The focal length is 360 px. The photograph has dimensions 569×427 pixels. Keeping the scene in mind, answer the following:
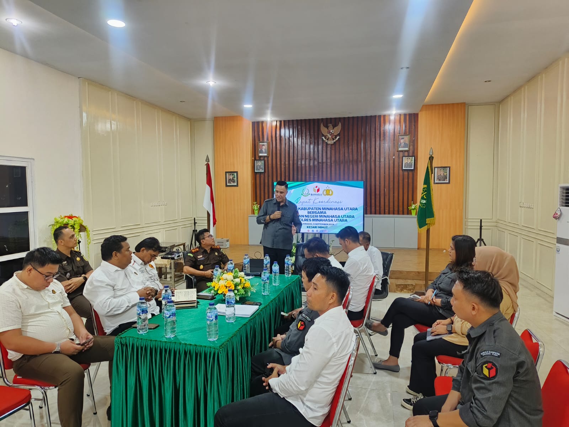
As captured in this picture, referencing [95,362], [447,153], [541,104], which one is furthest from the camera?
[447,153]

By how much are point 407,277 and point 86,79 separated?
246 inches

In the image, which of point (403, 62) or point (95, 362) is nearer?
point (95, 362)

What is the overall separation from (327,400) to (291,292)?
1.95m

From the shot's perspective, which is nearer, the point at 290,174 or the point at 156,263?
the point at 156,263

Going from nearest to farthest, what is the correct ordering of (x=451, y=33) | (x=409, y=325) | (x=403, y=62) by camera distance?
1. (x=409, y=325)
2. (x=451, y=33)
3. (x=403, y=62)

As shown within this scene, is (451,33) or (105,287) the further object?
(451,33)

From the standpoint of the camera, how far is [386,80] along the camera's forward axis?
18.8ft

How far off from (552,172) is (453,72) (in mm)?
2151

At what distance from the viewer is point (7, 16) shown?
3.79m

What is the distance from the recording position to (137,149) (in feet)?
23.4

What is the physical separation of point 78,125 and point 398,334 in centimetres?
556

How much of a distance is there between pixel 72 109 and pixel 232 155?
4070 mm

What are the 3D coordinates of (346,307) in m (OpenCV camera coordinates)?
(0.48, 0.74, 2.86)

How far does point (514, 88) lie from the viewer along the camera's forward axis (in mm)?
6746

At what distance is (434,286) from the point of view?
3318mm

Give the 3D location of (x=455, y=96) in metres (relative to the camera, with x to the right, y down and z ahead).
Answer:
(3.45, -2.37, 7.35)

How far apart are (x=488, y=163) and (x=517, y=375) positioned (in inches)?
302

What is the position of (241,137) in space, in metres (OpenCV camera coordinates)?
(-1.09, -1.92, 9.16)

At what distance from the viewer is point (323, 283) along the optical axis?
1970 millimetres

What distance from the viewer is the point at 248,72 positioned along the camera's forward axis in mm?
5328

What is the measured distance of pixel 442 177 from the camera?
8188 millimetres

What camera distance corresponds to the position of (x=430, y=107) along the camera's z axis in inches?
323
